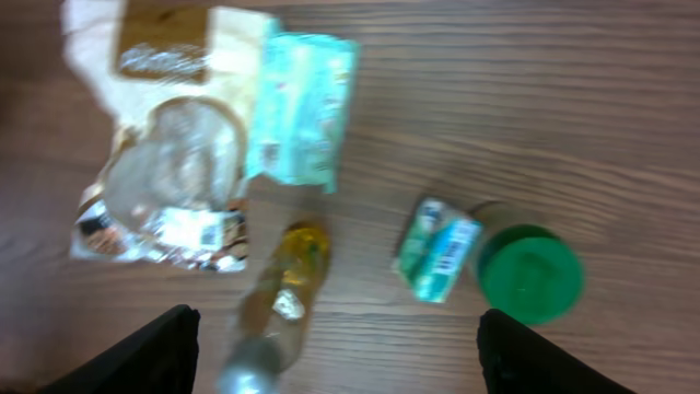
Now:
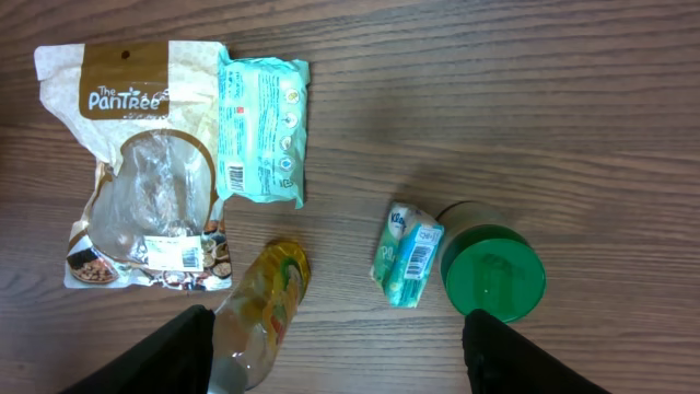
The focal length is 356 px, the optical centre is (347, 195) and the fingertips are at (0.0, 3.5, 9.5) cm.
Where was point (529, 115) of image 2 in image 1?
[568, 121]
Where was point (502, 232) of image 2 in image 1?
[544, 232]
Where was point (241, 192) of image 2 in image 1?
[272, 170]
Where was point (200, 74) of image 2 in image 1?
[244, 45]
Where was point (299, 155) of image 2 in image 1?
[337, 139]
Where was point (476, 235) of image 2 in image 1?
[517, 233]
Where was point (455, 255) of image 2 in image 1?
[494, 251]
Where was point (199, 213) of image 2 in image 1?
[223, 190]
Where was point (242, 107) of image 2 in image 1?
[285, 83]
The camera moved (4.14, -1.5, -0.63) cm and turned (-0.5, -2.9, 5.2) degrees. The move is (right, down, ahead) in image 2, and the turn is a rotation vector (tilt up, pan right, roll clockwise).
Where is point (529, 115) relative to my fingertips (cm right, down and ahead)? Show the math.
Same point in image 1: (568, 121)
Lens distortion: small
With the camera's turn undone = (568, 121) rotated by (0.5, 2.9, -5.2) degrees = (586, 94)
Parallax in x = 586 - 529 = 57 px
Pixels from centre = 586 - 347 = 239 px
Depth = (focal length * move right - pixels from centre * move ahead) / parallax = (356 * 4.14 - 239 * (-0.63)) / 57 = (1473.84 - (-150.57)) / 57 = 1624.41 / 57 = 28.5 cm
Right of the camera: about 14.8 cm
Down from the camera: about -6.4 cm
Offset = (right, down, depth) - fingertips = (14.8, -6.4, 28.5) - (0.0, 3.5, 9.5) = (14.8, -9.9, 19.0) cm
Would closing now pinch that exact spot? no
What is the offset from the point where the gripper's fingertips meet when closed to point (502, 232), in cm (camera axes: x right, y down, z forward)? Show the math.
Same point in image 1: (544, 232)
Lens distortion: small
With the camera's turn undone = (544, 232) rotated by (0.5, 2.9, -5.2) degrees = (571, 211)
Parallax in x = 571 - 502 = 69 px
Pixels from centre = 571 - 347 = 224 px
Depth = (focal length * move right - pixels from centre * move ahead) / parallax = (356 * 4.14 - 224 * (-0.63)) / 69 = (1473.84 - (-141.12)) / 69 = 1614.96 / 69 = 23.4 cm
Right of the camera = (x - centre x) * depth / focal length = (502 - 347) * 23.4 / 356 = 10.2 cm
Down from the camera = (y - centre y) * depth / focal length = (232 - 195) * 23.4 / 356 = 2.4 cm
Offset = (right, down, depth) - fingertips = (10.2, 2.4, 23.4) - (0.0, 3.5, 9.5) = (10.2, -1.1, 13.9) cm
Would closing now pinch that exact spot? no
